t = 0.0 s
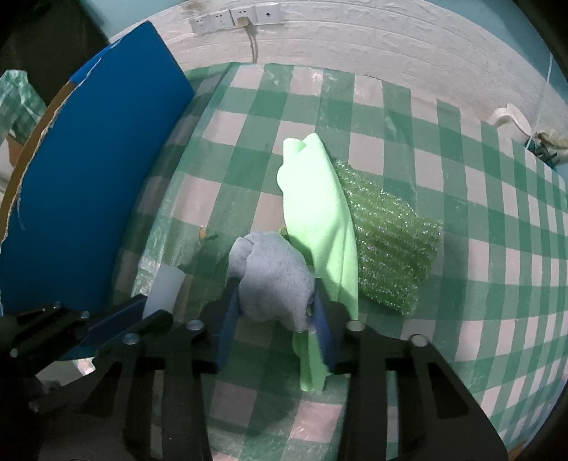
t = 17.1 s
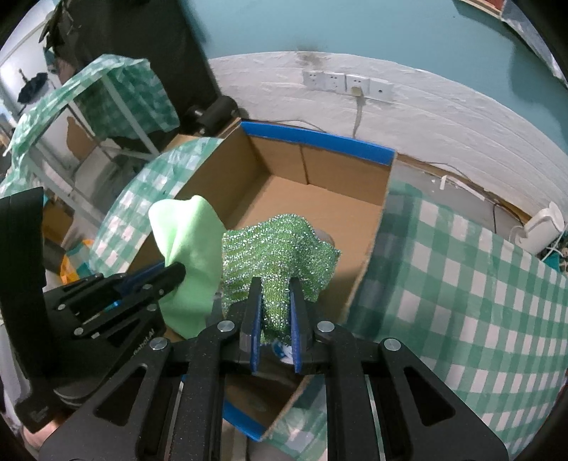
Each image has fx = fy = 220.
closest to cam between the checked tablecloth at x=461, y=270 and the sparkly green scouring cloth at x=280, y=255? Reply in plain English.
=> Looking at the checked tablecloth at x=461, y=270 and the sparkly green scouring cloth at x=280, y=255, the camera sits closer to the sparkly green scouring cloth.
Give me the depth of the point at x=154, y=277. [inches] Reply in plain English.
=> The estimated depth of the point at x=154, y=277 from the camera is 5.9 in.
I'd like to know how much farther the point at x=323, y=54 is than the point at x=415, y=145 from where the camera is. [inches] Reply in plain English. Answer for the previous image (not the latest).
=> Seen from the camera, the point at x=323, y=54 lies further off than the point at x=415, y=145 by about 15.5 in.
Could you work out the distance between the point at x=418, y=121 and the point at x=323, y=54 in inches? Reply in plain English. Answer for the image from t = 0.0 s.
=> The Euclidean distance from the point at x=418, y=121 to the point at x=323, y=54 measures 24.9 in.
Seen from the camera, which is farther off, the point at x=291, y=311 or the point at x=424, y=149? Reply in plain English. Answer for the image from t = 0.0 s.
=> When the point at x=291, y=311 and the point at x=424, y=149 are compared by camera distance, the farther is the point at x=424, y=149.
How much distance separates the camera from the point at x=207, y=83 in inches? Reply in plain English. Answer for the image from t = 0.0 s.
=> The distance from the camera to the point at x=207, y=83 is 8.1 in.
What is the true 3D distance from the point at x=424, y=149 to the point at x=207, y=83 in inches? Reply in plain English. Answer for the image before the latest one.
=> The direct distance between the point at x=424, y=149 and the point at x=207, y=83 works out to 9.5 in.
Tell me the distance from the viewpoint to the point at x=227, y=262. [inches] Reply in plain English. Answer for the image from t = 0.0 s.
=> Looking through the camera, the point at x=227, y=262 is about 5.8 in away.
